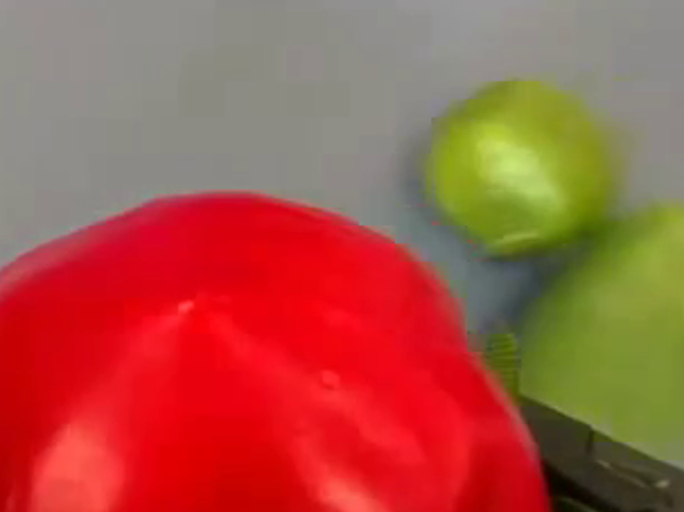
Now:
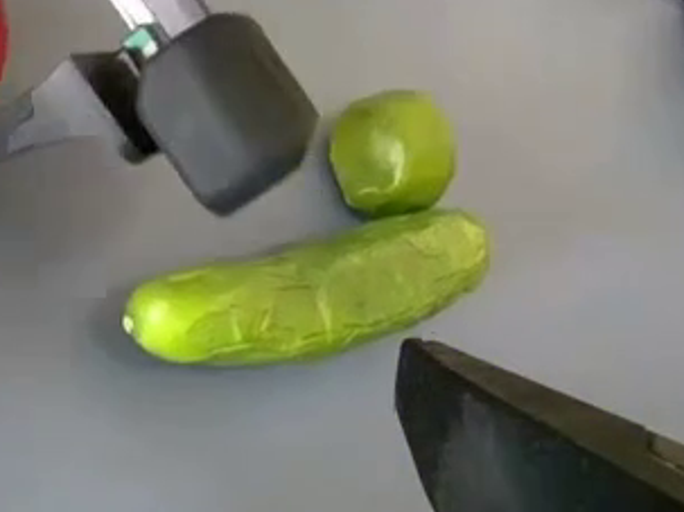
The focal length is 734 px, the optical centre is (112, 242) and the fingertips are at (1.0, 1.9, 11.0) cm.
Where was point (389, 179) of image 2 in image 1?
[546, 218]
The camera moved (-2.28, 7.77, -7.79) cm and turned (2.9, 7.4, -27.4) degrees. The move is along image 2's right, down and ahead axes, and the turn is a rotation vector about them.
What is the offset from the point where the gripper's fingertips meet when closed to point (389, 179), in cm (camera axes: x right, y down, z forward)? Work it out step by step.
In image 1: (546, 218)
Lens distortion: small
With the camera's turn undone = (546, 218) rotated by (-2.9, -7.4, 27.4) degrees = (389, 424)
Parallax in y = 424 - 179 = 245 px
Pixels from centre = 424 - 242 = 182 px
Depth = (focal length * move down - pixels from centre * move ahead) / parallax = (734 * 7.77 - 182 * (-7.79)) / 245 = (5703.18 - (-1417.78)) / 245 = 7120.96 / 245 = 29.1 cm
Right of the camera = (x - centre x) * depth / focal length = (389 - 112) * 29.1 / 734 = 11.0 cm
Down from the camera = (y - centre y) * depth / focal length = (179 - 242) * 29.1 / 734 = -2.5 cm
Offset = (right, down, depth) - fingertips = (11.0, -2.5, 29.1) - (1.0, 1.9, 11.0) = (10.0, -4.4, 18.1) cm
Is that point where the fingertips would close? no
